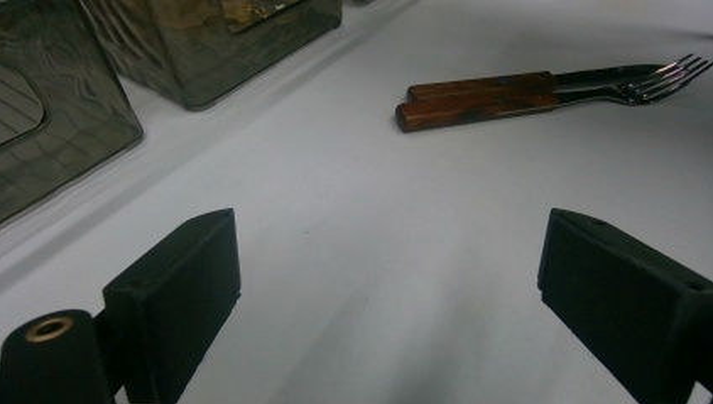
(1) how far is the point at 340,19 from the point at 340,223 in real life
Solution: That's roughly 19.5 cm.
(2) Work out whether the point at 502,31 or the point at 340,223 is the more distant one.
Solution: The point at 502,31 is the more distant one.
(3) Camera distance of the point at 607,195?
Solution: I'd say 17.8 cm.
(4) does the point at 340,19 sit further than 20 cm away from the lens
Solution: yes
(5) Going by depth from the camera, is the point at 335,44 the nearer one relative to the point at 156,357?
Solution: no
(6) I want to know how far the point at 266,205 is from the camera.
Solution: Approximately 16.7 cm.
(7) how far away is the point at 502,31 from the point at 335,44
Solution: It comes to 13.5 cm.
